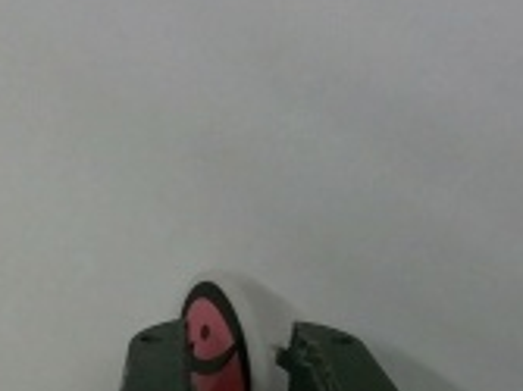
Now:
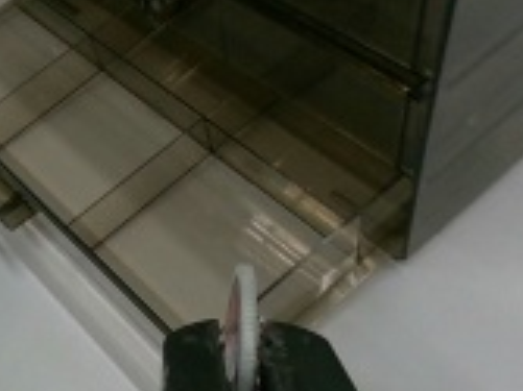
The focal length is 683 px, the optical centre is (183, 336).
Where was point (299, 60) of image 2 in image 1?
out of view
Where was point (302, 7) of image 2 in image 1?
out of view
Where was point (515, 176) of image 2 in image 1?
out of view
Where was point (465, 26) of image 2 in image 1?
out of view
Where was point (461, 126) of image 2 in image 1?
out of view
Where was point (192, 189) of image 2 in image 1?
out of view
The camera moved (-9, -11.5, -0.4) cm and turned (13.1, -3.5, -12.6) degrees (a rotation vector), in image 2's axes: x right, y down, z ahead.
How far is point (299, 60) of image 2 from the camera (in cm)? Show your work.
In image 1: out of view, so can't triangulate
Depth by eye ≈ 19.2 cm
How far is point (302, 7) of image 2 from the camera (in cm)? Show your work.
In image 1: out of view, so can't triangulate
Depth by eye ≈ 17.7 cm
